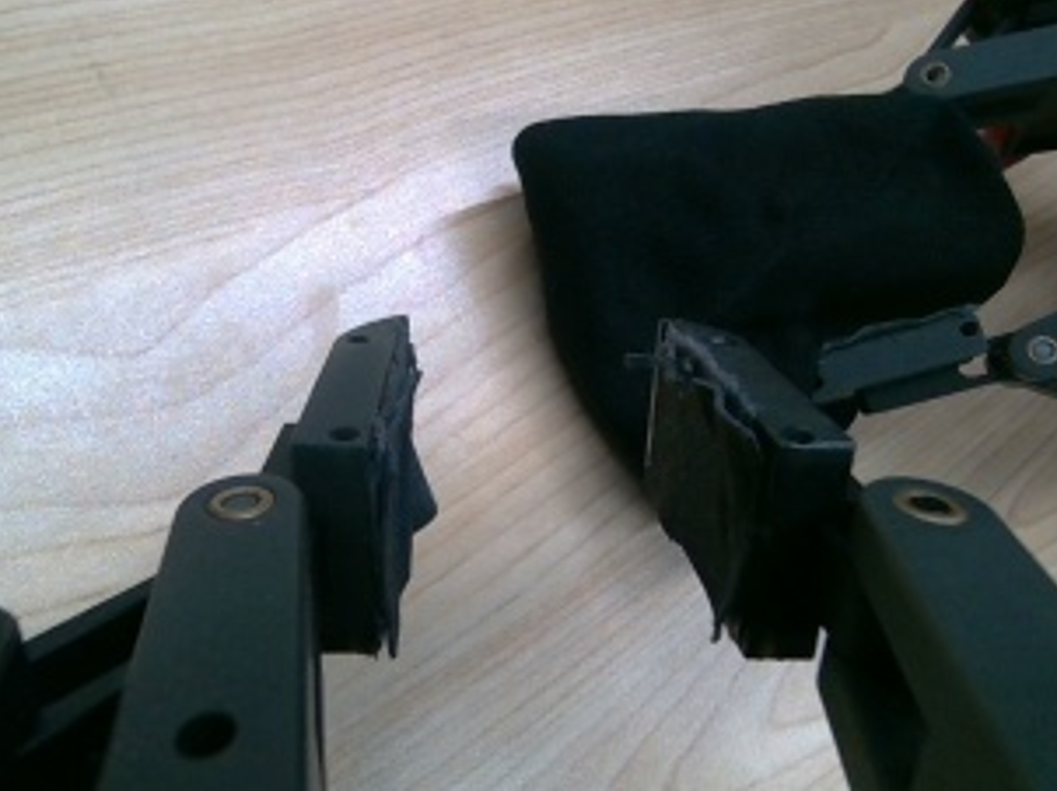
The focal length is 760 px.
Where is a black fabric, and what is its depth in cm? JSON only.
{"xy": [796, 222], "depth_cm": 13.4}
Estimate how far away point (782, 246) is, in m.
0.133
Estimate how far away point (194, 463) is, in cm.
12.8
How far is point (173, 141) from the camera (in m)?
0.139
